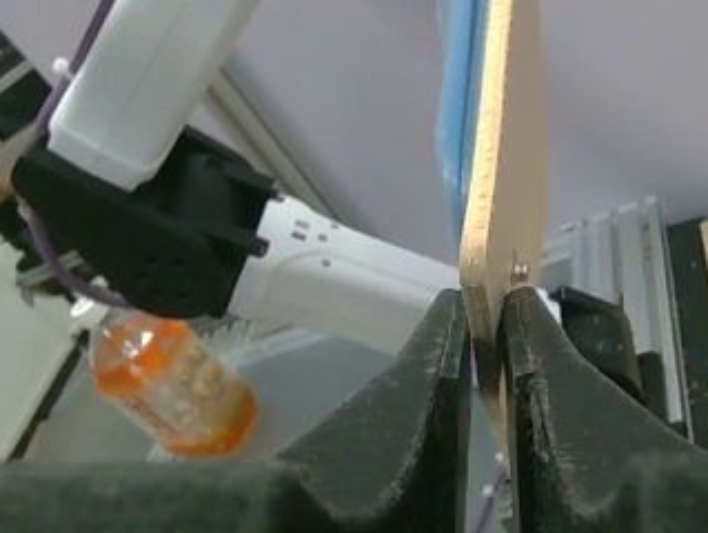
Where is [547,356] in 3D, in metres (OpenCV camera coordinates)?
(0.024, 0.011, 0.106)

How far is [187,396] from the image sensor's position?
87.8 centimetres

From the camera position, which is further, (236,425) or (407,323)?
(236,425)

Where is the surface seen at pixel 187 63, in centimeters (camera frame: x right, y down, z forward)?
(-7.8, -9.6, 42.3)

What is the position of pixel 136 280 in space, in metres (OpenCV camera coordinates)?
(-0.115, 0.007, 0.496)

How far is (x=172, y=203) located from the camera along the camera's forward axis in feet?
1.59

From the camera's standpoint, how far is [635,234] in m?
0.80

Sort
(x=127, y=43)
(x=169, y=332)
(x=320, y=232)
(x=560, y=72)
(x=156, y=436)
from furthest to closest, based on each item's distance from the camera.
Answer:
(x=156, y=436) > (x=169, y=332) > (x=560, y=72) > (x=320, y=232) > (x=127, y=43)

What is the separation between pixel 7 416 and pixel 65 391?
1.146ft

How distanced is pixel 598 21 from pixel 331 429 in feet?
2.21

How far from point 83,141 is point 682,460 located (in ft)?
1.47

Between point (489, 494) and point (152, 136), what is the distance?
1.270ft

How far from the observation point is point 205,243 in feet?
1.57

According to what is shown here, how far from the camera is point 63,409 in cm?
327.6

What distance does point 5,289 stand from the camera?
10.315 ft

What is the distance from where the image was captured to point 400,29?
2.402 ft

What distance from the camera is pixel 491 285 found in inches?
4.91

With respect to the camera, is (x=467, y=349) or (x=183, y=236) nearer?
(x=467, y=349)

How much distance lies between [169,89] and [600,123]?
1.495 ft

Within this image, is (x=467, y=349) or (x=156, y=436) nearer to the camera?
(x=467, y=349)

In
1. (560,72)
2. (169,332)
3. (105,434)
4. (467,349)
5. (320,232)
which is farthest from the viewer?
(105,434)

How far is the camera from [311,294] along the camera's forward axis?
512 mm

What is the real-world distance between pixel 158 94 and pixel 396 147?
1.341 feet
